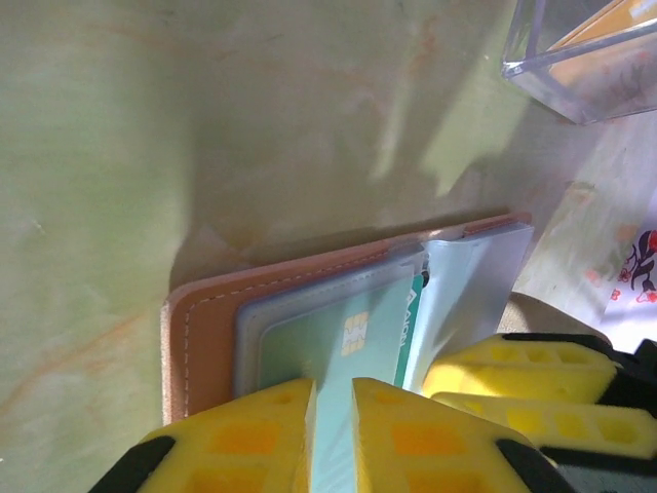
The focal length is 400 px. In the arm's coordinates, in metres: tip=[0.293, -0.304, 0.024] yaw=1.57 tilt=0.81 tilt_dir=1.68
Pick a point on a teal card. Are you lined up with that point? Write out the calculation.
Teal card: at (354, 333)
Where the gripper would land if lowered vertically: (330, 370)
Gap right in the picture ≈ 0.009 m
Gap up in the picture ≈ 0.006 m
Picture right, in the arm's axes = (cos(yaw), sin(yaw)) = (cos(1.57), sin(1.57)) = (0.001, 1.000)
Picture up, in the arm's axes = (-sin(yaw), cos(yaw)) = (-1.000, 0.001)
Move = gap right · picture right + gap up · picture up = 0.009 · (0.001, 1.000) + 0.006 · (-1.000, 0.001) = (-0.006, 0.009) m
Goal = tip + move = (0.293, -0.304) + (-0.006, 0.009) = (0.287, -0.295) m
Length of the move = √((-0.006)² + 0.009²) = 0.011 m
Lined up (within 0.02 m)? 0.011 < 0.02, so yes
